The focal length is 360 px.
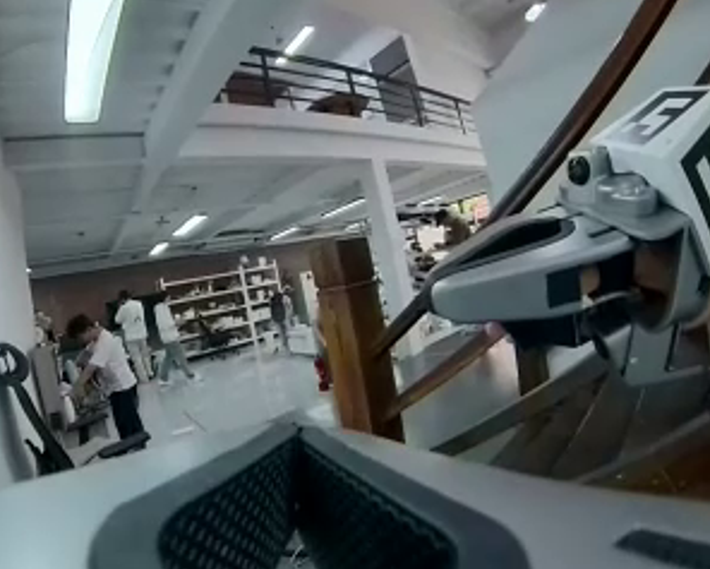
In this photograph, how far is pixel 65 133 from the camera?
210.6 cm

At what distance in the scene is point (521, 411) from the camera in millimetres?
870

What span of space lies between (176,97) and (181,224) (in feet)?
9.650

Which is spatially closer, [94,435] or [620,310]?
[620,310]

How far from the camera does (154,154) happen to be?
2.546m

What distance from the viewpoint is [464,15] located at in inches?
195.36

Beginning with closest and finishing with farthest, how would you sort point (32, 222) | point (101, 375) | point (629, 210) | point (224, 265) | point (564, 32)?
point (629, 210) < point (564, 32) < point (101, 375) < point (32, 222) < point (224, 265)

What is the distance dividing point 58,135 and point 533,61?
3.393m

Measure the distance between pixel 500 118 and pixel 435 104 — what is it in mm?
3685

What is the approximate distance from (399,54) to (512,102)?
3829 millimetres

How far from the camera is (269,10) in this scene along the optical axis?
1363 millimetres

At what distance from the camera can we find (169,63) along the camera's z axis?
179.2 cm

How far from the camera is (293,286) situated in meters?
5.511

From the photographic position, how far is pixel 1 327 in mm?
1397

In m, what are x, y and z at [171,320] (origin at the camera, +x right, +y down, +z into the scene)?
(-2.710, 0.575, 4.951)

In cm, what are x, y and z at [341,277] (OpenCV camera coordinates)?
(-4.2, -2.3, 118.2)

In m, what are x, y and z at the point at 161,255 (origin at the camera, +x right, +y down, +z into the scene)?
(-3.106, -0.440, 5.303)

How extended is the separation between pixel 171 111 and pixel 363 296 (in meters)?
1.857

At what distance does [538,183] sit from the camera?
0.750 meters

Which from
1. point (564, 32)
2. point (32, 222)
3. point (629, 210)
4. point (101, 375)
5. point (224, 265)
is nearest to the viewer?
point (629, 210)

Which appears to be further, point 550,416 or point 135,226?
point 135,226

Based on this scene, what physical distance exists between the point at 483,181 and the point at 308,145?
344.3cm
